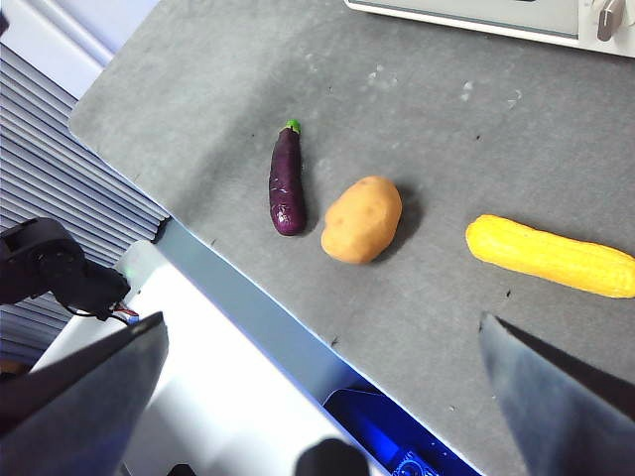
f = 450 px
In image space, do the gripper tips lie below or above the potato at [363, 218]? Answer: below
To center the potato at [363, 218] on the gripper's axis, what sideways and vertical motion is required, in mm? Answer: 35 mm right, 58 mm down
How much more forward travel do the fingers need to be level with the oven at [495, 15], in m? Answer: approx. 0.366 m
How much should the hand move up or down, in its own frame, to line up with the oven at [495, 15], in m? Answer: 0.115 m up
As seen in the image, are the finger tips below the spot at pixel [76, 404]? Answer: no
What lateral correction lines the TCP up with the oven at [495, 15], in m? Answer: 0.165 m right
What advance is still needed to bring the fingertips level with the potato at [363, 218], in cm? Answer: approx. 26.6 cm
